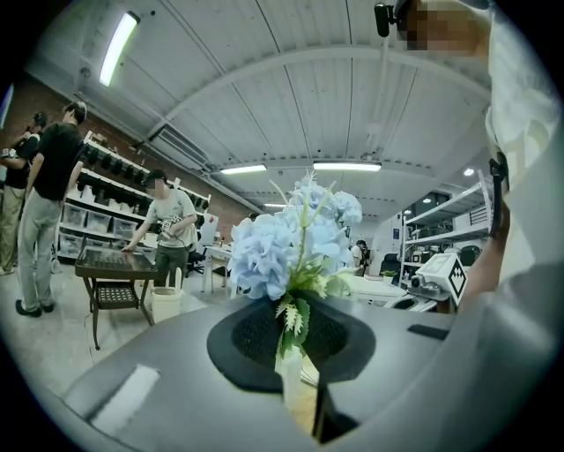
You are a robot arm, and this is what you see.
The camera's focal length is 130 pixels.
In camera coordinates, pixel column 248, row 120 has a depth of 1.849 m.
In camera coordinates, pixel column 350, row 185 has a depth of 3.366 m.
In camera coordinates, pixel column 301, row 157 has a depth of 2.665 m.
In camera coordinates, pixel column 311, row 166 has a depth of 2.604 m.
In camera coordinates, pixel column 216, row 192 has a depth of 4.112 m.
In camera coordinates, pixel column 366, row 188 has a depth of 3.285 m.
